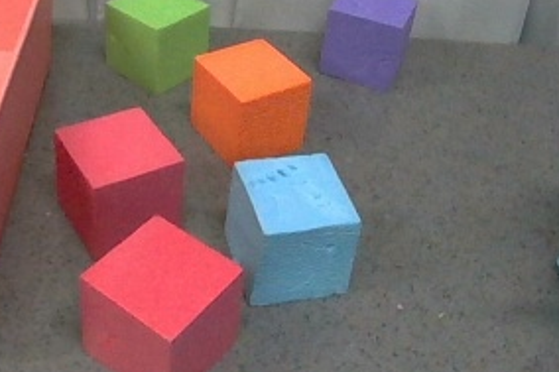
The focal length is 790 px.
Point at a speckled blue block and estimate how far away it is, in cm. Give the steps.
Position in the image: (294, 231)
Edge pixels: (284, 155), (302, 300)
Size in pixels = sqrt((302 - 284)^2 + (300 - 155)^2) = 146 px
Physical size ≈ 8.4 cm
Depth = focal length * physical size / size in pixels = 790 * 8.4 / 146 = 45.5 cm
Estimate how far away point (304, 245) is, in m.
0.428
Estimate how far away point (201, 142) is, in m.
0.579
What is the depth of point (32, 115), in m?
0.566
